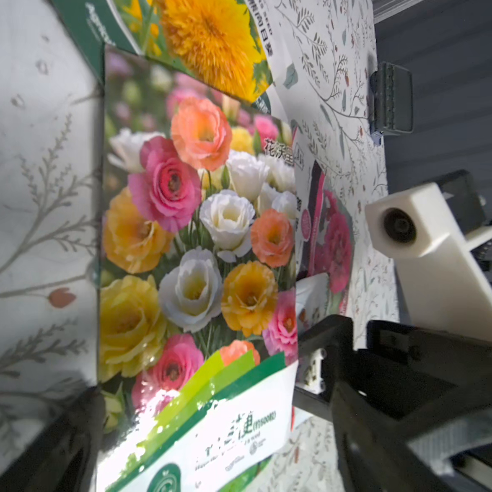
Moving forward 12 cm along where it's aimed, does the hand stay short of the mixed-bloom packet at 193,233? (yes/no) Answer: No
Alignment to the mixed-bloom packet at 193,233, two components please: lateral and vertical. Use centimeters. Reply in plain English. Answer: 0.8 cm to the left and 3.5 cm up.
